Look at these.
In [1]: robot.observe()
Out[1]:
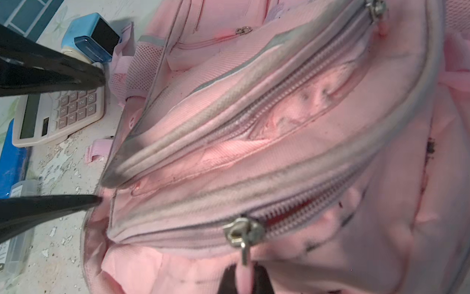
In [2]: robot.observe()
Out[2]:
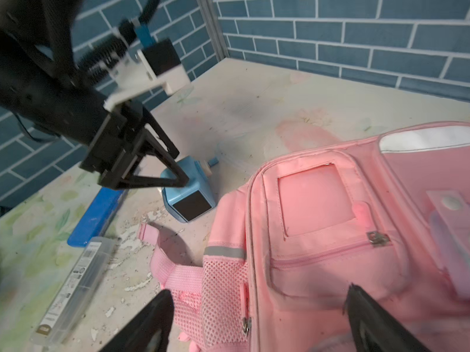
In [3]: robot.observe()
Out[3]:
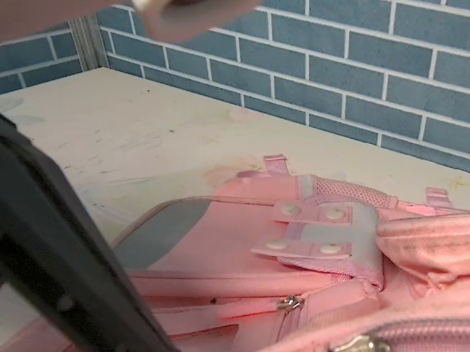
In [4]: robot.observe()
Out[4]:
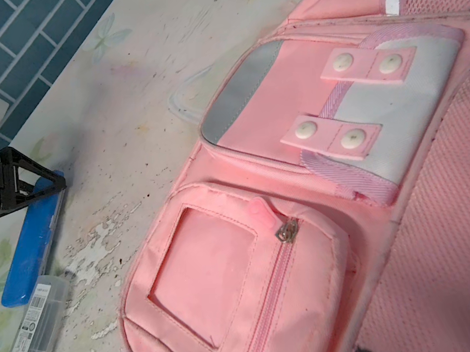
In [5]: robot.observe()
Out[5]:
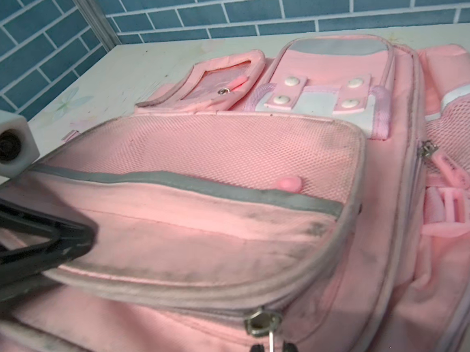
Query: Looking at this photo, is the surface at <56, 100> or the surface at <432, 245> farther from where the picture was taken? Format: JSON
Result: {"answer": "surface at <56, 100>"}
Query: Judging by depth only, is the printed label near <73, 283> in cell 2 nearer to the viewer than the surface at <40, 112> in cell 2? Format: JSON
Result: {"answer": false}
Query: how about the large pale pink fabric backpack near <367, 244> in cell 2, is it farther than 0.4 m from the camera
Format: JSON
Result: {"answer": false}
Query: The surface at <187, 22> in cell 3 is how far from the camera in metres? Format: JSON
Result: {"answer_m": 0.112}
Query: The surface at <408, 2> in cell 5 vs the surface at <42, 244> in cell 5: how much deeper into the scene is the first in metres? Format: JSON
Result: {"answer_m": 0.285}
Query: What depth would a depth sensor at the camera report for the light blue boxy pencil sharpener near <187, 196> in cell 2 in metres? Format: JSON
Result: {"answer_m": 0.282}
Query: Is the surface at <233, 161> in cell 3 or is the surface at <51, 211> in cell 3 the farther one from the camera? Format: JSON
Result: {"answer": "surface at <233, 161> in cell 3"}
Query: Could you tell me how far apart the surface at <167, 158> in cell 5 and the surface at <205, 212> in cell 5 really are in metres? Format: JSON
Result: {"answer_m": 0.065}
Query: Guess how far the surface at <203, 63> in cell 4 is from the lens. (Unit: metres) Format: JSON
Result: {"answer_m": 0.429}
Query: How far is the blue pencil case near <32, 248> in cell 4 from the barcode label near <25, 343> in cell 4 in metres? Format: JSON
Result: {"answer_m": 0.103}
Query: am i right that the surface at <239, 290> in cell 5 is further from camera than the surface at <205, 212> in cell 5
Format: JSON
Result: {"answer": false}
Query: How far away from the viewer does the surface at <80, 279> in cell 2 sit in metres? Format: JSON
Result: {"answer_m": 0.296}
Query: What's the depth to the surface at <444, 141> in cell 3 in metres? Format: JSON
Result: {"answer_m": 0.537}
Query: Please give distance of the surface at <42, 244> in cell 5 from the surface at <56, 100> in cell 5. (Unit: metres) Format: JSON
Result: {"answer_m": 0.640}
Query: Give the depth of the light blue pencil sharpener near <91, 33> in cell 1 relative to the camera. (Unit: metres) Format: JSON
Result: {"answer_m": 0.410}
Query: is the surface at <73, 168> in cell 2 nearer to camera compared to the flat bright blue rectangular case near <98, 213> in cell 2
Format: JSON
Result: {"answer": false}
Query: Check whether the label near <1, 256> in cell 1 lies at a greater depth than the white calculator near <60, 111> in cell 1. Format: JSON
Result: {"answer": false}
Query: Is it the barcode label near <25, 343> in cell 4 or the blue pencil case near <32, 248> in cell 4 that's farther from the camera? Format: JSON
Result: {"answer": "blue pencil case"}
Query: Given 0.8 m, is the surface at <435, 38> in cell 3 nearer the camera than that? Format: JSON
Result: {"answer": true}
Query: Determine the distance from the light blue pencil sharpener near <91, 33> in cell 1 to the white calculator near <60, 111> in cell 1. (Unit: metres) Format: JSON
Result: {"answer_m": 0.130}
